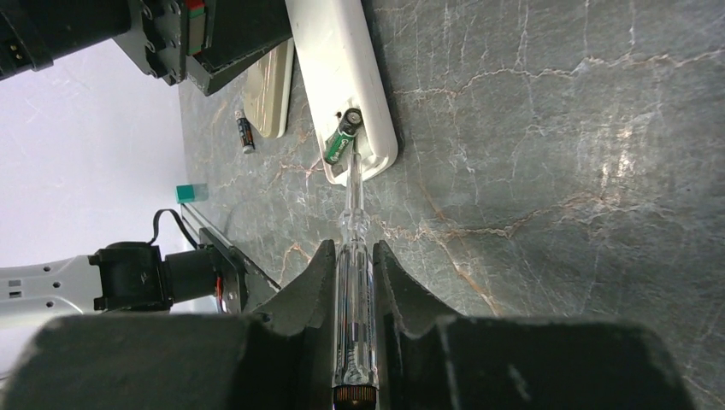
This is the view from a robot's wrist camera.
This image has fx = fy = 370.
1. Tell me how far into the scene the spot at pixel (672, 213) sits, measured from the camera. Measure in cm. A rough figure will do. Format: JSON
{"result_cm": 9}
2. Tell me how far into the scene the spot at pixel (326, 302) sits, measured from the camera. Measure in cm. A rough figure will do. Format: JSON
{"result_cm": 9}
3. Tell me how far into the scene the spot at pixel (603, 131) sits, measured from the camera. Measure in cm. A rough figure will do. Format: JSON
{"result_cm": 10}
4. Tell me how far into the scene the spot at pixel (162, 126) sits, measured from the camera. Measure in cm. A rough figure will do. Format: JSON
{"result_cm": 68}
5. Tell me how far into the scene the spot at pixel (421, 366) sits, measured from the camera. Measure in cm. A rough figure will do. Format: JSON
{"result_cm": 4}
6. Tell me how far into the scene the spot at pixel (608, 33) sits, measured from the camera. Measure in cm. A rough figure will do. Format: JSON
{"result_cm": 10}
